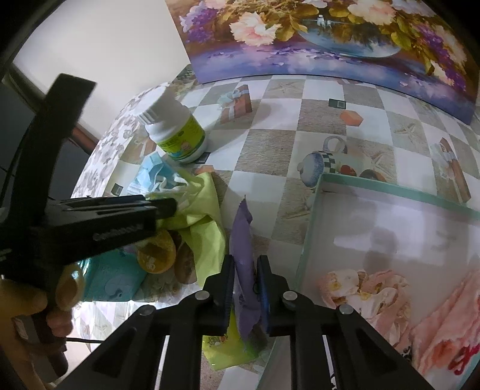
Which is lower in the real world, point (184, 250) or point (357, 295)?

point (184, 250)

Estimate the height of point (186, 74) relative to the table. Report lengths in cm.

approximately 1.8 cm

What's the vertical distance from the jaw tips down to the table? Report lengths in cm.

approximately 3.9 cm

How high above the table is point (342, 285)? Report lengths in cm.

approximately 2.7 cm

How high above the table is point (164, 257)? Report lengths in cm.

approximately 1.7 cm

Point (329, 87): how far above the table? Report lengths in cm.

approximately 0.0 cm

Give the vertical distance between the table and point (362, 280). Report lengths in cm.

approximately 2.3 cm

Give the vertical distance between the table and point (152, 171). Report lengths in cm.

approximately 3.8 cm

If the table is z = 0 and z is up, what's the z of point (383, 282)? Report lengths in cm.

approximately 2.3 cm

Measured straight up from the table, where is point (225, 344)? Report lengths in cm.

approximately 2.4 cm

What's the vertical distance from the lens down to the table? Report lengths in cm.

approximately 16.7 cm

